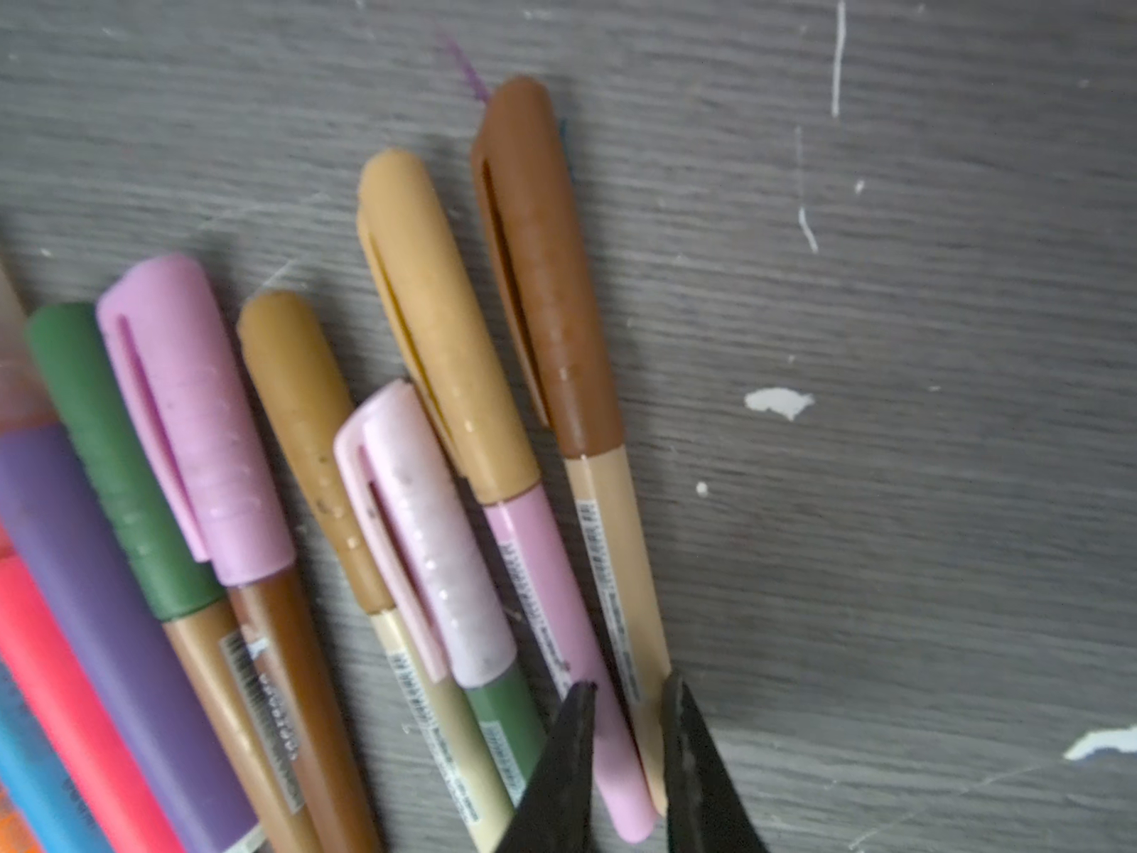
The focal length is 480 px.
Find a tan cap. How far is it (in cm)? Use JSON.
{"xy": [428, 297], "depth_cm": 8.3}
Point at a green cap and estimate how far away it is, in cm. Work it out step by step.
Position in the image: (181, 588)
Opposite edges: (86, 474), (142, 449)
Apparent size = sqrt((142 - 86)^2 + (474 - 449)^2) = 61 px
Actual size: about 1.2 cm
Distance = focal length * actual size / apparent size = 480 * 1.2 / 61 = 9.4 cm
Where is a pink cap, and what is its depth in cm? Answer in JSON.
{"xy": [172, 357], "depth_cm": 8.6}
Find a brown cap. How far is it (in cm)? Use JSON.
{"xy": [522, 179], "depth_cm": 7.7}
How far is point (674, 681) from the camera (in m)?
0.088
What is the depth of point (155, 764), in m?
0.102
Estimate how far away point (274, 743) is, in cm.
10.6
